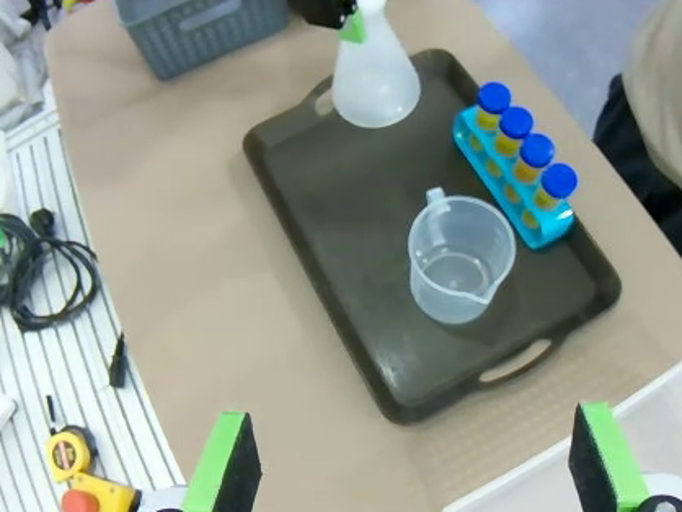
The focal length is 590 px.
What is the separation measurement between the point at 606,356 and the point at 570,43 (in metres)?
1.622

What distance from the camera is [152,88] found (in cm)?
77.6

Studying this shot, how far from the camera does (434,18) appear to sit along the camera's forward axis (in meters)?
0.772

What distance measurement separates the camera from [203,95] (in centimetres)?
76.0

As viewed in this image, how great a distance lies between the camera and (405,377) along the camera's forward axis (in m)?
0.589

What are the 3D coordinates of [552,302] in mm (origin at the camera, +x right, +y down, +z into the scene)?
(223, 50, 601)

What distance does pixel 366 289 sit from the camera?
62.8 cm

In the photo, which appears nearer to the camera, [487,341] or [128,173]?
[487,341]

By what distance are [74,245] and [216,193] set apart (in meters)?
0.286

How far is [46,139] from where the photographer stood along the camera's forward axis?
933mm

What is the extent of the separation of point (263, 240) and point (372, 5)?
31.3 centimetres

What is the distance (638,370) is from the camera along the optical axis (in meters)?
0.563

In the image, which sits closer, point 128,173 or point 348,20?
point 348,20

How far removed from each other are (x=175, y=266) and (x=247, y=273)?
0.290ft

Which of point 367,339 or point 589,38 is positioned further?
point 589,38

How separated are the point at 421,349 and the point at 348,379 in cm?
8.1

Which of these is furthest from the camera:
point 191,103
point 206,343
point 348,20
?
point 191,103

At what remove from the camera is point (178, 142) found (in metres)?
0.734

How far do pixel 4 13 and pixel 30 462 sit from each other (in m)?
1.954

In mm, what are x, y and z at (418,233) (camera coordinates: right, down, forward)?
(70, -20, 536)

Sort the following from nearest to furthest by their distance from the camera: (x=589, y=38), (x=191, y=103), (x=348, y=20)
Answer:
(x=348, y=20)
(x=191, y=103)
(x=589, y=38)

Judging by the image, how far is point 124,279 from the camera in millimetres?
669

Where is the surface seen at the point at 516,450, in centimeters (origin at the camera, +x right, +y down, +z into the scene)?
(17.1, 19.5, 55.0)
